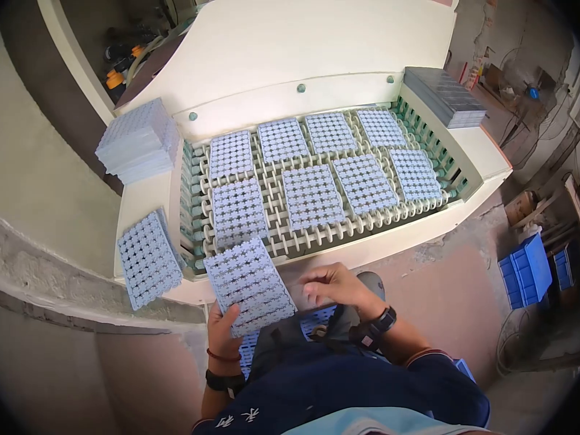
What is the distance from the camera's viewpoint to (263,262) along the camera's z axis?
39.7cm

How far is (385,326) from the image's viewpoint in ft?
1.128

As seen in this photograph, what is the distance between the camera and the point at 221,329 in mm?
337

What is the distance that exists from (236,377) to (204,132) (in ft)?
1.964

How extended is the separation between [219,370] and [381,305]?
0.318 meters

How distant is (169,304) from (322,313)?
2.749 feet

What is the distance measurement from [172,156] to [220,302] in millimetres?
325

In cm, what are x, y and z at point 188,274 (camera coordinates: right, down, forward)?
(-21.1, 12.1, 41.9)

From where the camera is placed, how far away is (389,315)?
1.135 feet

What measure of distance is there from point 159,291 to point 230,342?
0.153 m

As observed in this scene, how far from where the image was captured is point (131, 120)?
1.155 ft

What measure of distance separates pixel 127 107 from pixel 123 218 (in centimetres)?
29.9

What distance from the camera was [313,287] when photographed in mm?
348

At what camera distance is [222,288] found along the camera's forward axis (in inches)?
14.81

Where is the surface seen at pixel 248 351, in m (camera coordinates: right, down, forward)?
(-0.083, 0.278, 0.394)

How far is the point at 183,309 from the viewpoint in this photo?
1.055m

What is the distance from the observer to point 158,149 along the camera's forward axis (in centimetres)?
38.7

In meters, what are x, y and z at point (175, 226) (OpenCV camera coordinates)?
(-0.234, 0.020, 0.416)
